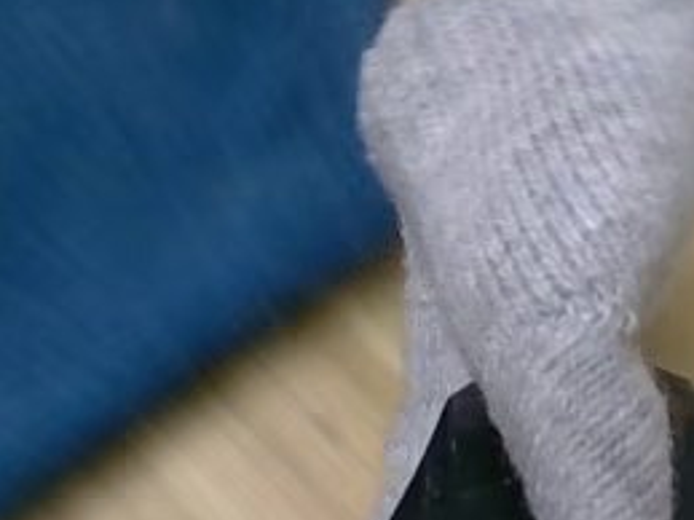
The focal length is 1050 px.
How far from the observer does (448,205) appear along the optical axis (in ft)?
0.271

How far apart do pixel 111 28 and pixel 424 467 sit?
12.7 centimetres

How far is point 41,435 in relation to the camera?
0.499 feet

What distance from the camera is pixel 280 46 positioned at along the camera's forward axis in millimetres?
172

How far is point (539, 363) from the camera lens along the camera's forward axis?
2.79 inches

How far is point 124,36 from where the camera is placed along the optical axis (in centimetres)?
17.9

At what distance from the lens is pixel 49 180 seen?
16.8 cm

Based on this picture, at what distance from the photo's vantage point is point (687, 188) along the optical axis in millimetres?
81

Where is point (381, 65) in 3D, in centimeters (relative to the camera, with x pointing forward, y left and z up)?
(9.6, -0.3, 1.8)

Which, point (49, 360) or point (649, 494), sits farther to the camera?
point (49, 360)

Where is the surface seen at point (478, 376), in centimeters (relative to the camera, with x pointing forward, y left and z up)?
(7.6, -1.0, -0.9)

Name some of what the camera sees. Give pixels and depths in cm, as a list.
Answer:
- light grey sock (547, 245): 7.5 cm

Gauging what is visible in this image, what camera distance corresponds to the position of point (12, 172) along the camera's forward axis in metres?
0.170

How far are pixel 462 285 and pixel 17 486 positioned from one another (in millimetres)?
97

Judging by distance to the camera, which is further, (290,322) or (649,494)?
(290,322)

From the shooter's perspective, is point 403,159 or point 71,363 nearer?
point 403,159

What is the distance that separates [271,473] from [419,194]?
0.074 meters

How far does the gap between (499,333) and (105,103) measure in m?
0.115
